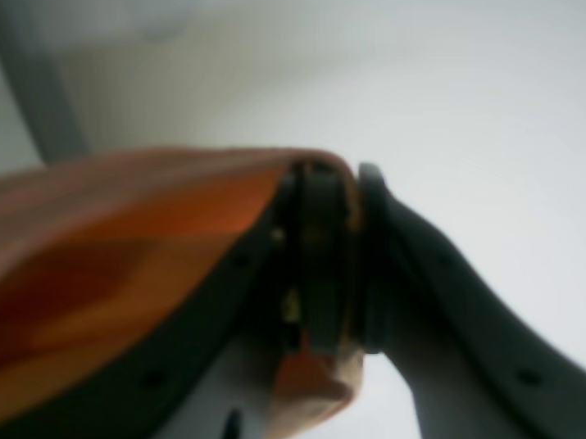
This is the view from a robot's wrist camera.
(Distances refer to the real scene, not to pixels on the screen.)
est. distance pixel 559,371 to pixel 227,269: 6 centimeters
pixel 559,371 compared to pixel 354,251, nearer: Pixel 559,371
viewer distance to pixel 186,363: 6 centimeters
camera depth of pixel 471,329: 6 centimeters
pixel 102,430 vs pixel 227,269 closest: Pixel 102,430
